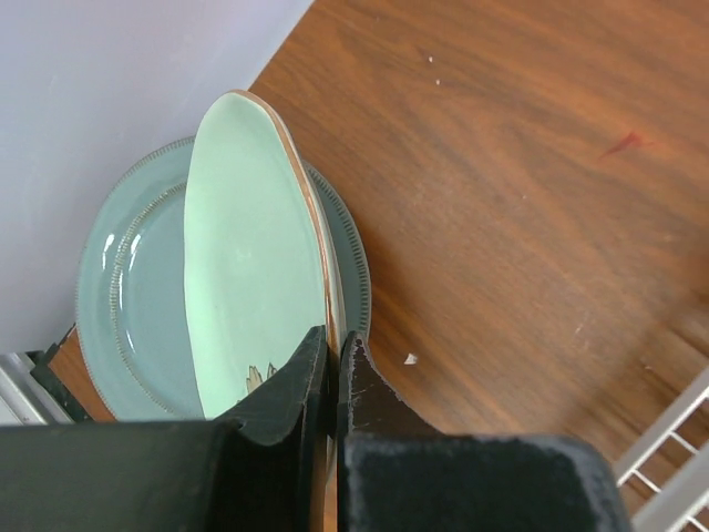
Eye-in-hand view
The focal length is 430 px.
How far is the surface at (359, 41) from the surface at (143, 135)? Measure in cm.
18 cm

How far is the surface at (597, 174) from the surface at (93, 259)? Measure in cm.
34 cm

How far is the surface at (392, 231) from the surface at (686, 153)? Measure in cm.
18 cm

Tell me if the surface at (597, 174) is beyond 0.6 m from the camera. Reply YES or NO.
NO

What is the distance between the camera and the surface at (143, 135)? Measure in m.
0.33 m

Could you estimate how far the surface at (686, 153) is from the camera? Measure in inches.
10 in

